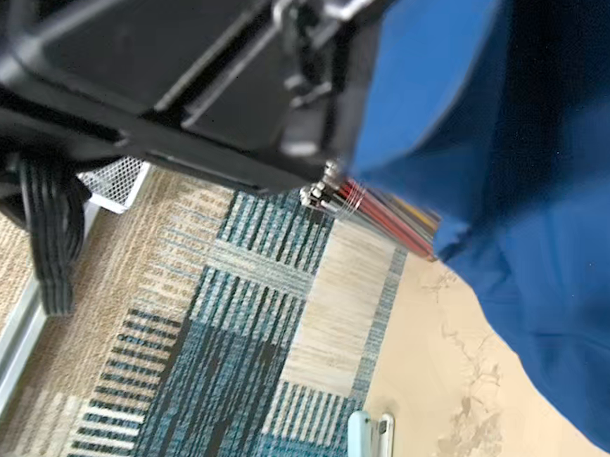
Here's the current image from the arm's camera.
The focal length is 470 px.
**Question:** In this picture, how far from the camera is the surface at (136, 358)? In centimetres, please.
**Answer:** 65.8 centimetres

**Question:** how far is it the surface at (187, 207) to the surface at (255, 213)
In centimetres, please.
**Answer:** 8.4 centimetres

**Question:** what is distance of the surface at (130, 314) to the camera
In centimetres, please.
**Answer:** 66.1 centimetres

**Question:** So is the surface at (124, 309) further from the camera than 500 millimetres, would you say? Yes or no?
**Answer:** Yes

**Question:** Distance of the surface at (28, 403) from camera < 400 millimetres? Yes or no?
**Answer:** No

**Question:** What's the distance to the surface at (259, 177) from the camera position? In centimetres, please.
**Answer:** 13.0 centimetres

